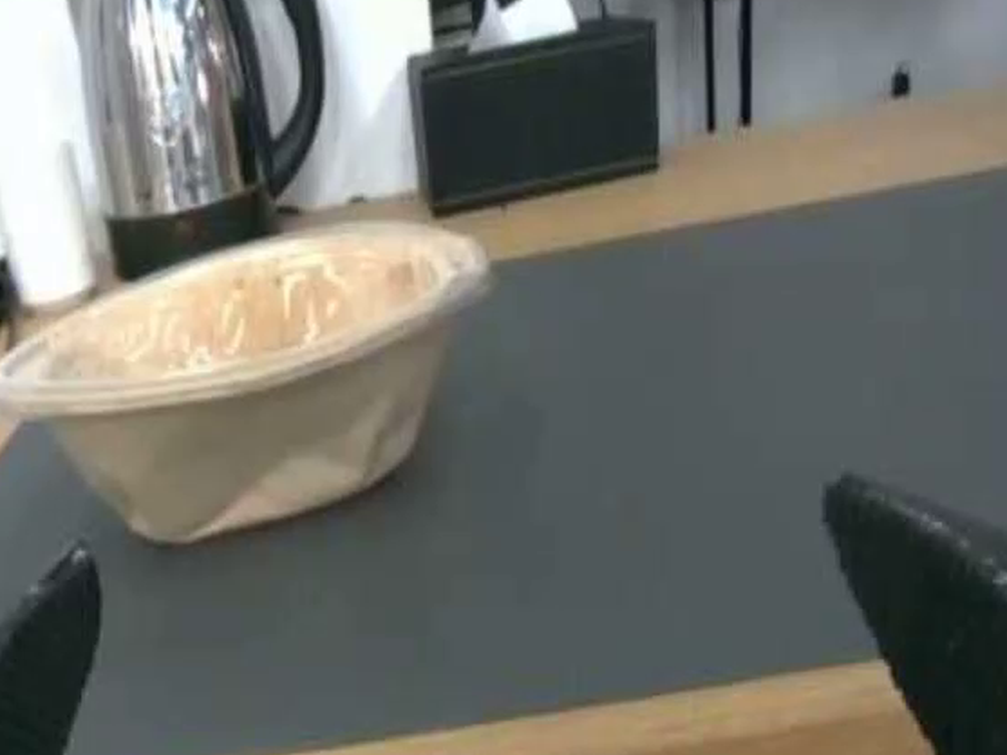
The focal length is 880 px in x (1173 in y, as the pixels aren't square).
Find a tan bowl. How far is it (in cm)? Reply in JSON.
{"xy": [243, 369], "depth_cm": 30.3}
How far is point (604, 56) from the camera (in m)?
0.702
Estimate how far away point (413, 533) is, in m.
0.342
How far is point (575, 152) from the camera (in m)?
0.726
